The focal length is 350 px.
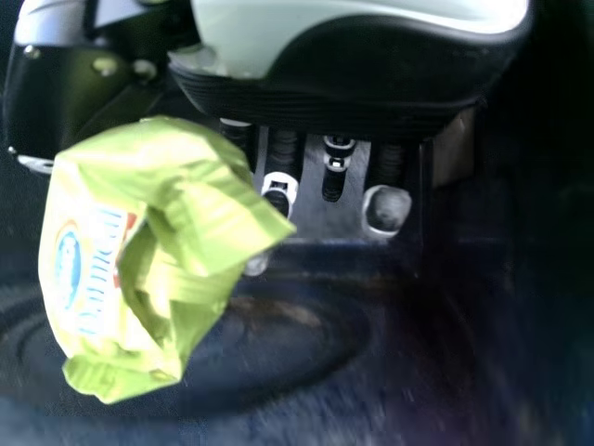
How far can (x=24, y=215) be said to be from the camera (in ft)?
0.723

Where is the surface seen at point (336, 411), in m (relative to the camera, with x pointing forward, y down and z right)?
(0.092, 0.057, 0.004)

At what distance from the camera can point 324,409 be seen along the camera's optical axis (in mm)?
93

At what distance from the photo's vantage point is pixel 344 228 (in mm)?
315

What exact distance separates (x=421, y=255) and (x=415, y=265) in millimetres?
17

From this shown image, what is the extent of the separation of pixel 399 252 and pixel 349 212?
0.058 metres

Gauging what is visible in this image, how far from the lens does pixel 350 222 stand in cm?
31.4

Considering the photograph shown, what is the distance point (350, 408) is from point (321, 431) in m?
0.014

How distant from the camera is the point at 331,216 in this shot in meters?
0.316

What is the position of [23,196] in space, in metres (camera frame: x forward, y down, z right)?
(0.219, -0.017, -0.243)

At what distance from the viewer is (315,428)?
0.275 ft

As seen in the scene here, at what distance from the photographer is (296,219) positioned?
1.053 ft

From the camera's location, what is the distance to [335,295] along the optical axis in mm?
237

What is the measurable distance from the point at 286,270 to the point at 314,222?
0.171 ft

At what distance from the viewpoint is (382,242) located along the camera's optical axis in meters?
0.307

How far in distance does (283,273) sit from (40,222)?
0.719 feet

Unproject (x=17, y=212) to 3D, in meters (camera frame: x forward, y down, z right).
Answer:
(0.213, -0.004, -0.245)
